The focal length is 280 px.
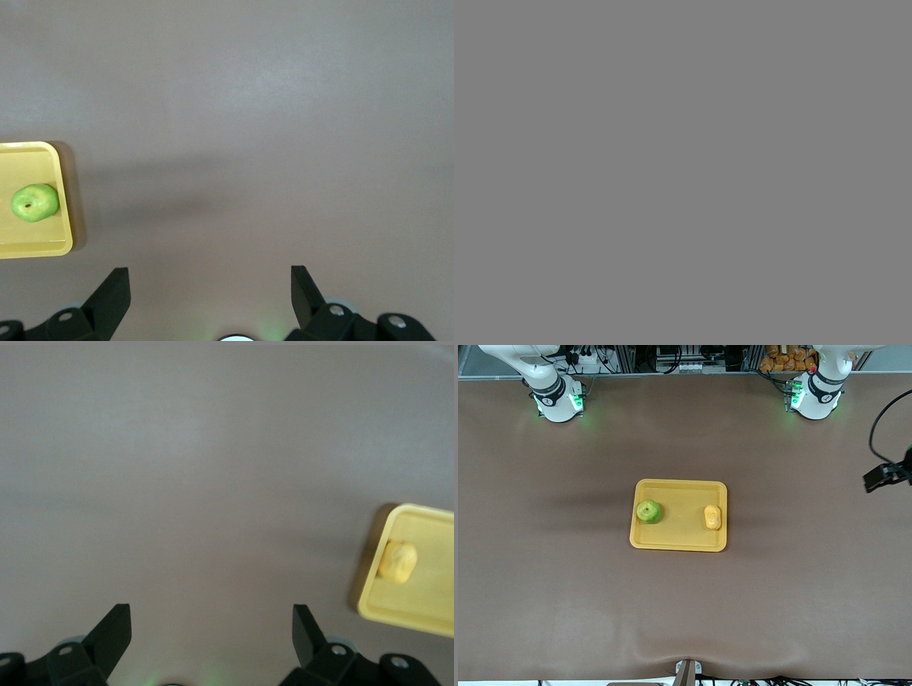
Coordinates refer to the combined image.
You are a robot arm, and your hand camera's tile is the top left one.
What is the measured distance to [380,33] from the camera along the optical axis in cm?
56.3

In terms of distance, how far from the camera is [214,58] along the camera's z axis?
0.573 metres

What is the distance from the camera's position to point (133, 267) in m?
0.665

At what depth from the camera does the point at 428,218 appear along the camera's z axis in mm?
641

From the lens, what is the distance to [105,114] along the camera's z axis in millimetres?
595

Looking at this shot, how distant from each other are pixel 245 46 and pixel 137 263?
21.88 inches

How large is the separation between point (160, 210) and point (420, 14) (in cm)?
69.3

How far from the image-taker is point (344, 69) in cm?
57.7

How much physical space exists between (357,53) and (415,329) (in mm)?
603

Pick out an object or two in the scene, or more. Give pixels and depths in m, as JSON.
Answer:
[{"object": "tray", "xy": [43, 247], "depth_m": 0.633}]

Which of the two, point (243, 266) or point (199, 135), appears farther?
point (243, 266)

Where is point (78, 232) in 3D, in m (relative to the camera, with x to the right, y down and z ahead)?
(-0.357, 0.145, 0.647)

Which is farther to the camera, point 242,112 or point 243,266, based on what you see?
point 243,266

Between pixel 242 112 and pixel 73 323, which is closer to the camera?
pixel 73 323

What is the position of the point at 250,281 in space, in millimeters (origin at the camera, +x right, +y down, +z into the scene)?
(54, 268, 671)

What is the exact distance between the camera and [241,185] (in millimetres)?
626

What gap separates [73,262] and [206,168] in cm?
40.3

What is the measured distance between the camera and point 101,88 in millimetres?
585
